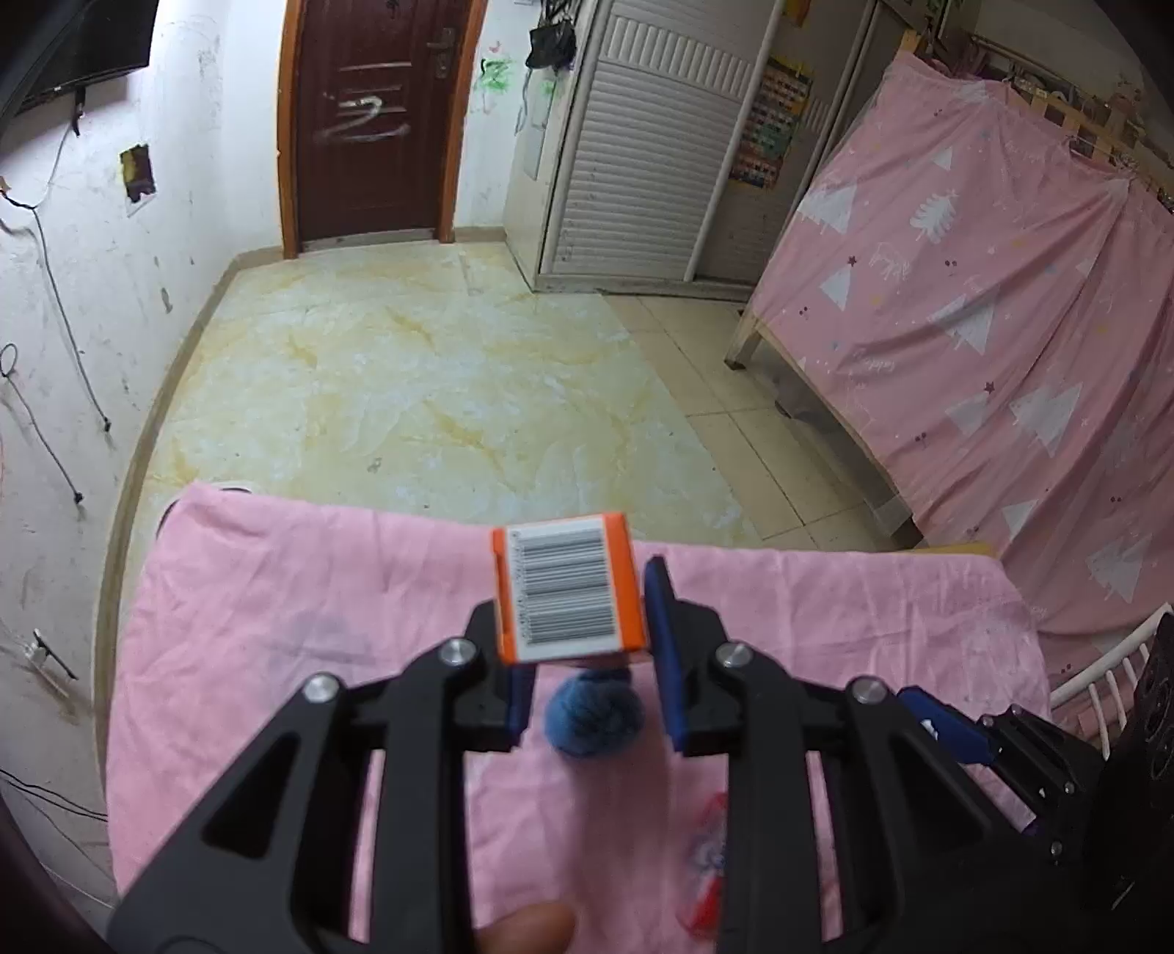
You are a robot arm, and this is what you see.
Q1. Depth-wise, which is further back, the pink-covered table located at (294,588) or the orange box?
A1. The pink-covered table.

Q2. To grasp the orange box, what opening width is needed? Use centimetres. Don't use digits.
A2. Three centimetres.

